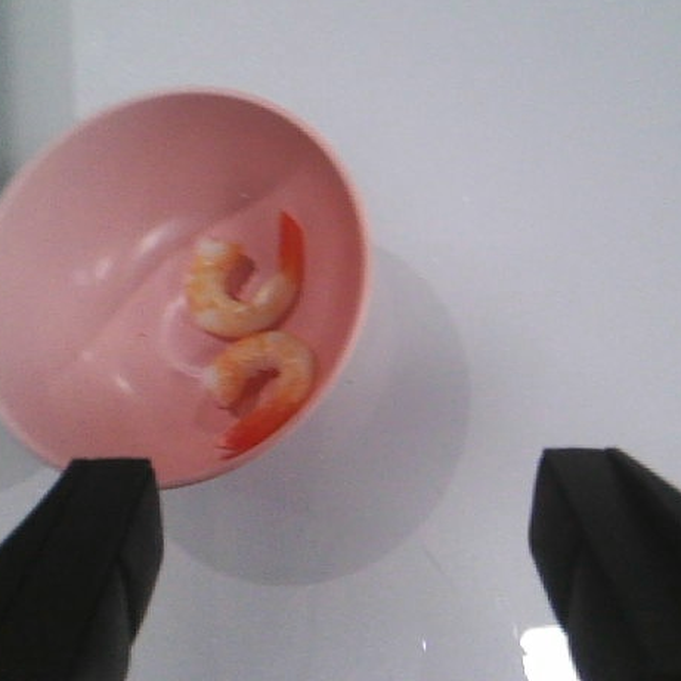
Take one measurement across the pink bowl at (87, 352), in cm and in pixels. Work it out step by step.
True span: about 13.3 cm
Edges: (4, 421), (333, 158)
Span in pixels = sqrt((333 - 4)^2 + (421 - 158)^2) = 421 px
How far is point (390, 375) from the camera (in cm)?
27.2
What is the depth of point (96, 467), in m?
0.099
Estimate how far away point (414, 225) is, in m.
0.284
